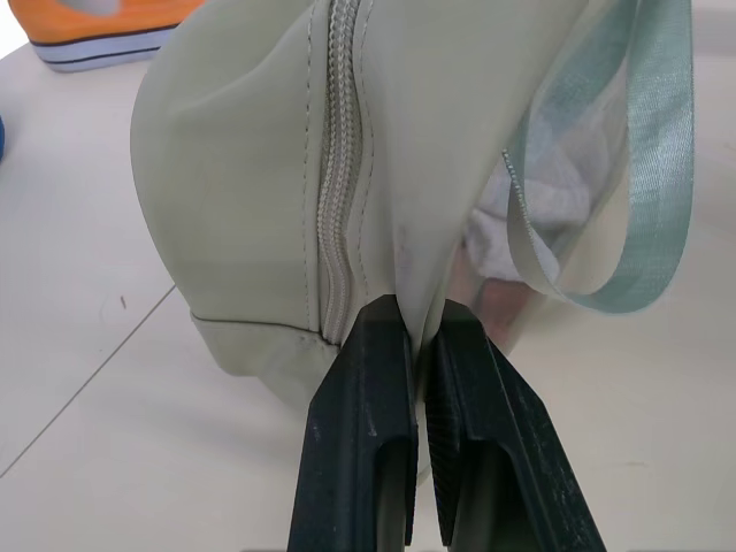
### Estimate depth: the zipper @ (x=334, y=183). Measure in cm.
Its depth is about 9.8 centimeters.

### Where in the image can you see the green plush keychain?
The camera can't see the green plush keychain from here.

